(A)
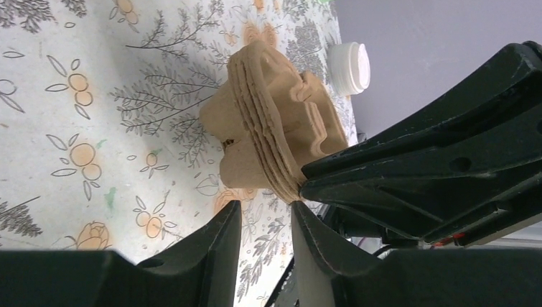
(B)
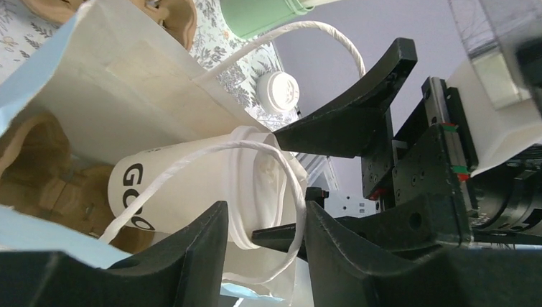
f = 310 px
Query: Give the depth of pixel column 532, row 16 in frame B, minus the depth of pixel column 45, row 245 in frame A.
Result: -0.038 m.
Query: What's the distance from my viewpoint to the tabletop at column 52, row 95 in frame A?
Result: 0.145 m.
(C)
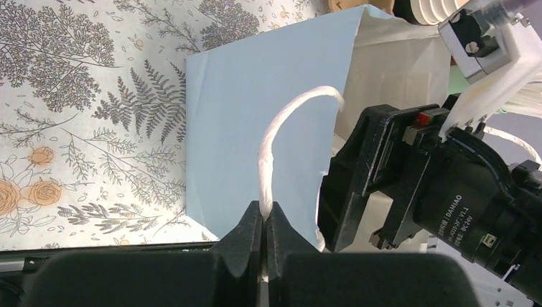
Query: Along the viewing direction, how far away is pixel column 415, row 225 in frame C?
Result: 0.202 m.
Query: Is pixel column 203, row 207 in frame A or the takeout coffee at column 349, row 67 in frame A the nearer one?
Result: Pixel column 203, row 207 in frame A.
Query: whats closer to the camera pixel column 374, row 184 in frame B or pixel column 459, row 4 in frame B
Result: Pixel column 459, row 4 in frame B.
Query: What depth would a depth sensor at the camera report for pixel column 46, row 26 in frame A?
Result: 0.146 m.
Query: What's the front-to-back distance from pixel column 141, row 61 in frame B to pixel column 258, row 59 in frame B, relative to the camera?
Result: 0.492 m.
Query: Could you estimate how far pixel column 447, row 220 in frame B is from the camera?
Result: 0.121 m.
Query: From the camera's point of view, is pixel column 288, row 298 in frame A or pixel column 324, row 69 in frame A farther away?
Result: Pixel column 324, row 69 in frame A.
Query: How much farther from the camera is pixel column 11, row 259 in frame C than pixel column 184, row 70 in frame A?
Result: 0.084 m.
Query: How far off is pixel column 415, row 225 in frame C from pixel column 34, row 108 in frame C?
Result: 0.364 m.
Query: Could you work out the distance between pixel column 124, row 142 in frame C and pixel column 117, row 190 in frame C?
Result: 0.058 m.
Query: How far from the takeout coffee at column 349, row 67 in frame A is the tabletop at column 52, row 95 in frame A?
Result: 0.460 m.
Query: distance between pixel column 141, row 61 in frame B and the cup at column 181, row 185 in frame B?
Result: 0.084 m.
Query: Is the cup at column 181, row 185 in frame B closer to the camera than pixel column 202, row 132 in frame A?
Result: Yes.
